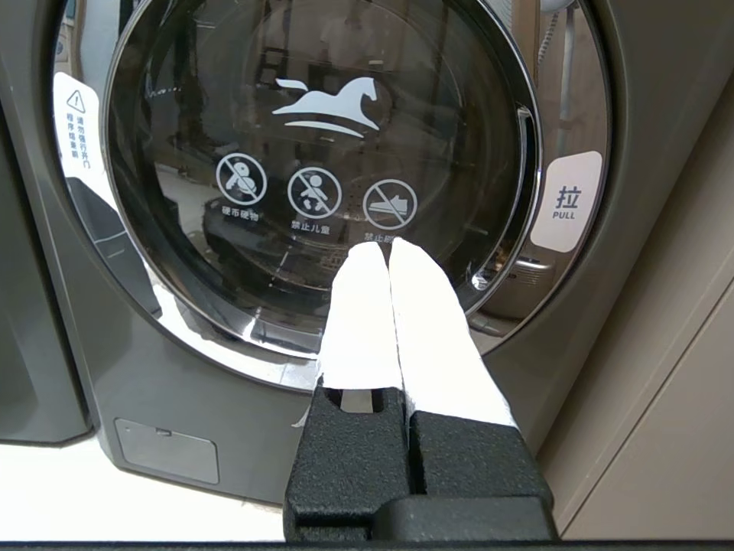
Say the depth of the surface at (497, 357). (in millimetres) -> 579 mm
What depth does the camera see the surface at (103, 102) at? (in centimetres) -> 45.2 cm
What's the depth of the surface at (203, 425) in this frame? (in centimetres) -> 70.1 cm
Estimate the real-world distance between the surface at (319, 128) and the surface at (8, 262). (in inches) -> 18.4 in
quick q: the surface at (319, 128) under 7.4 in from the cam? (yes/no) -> No
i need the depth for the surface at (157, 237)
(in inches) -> 20.8 in
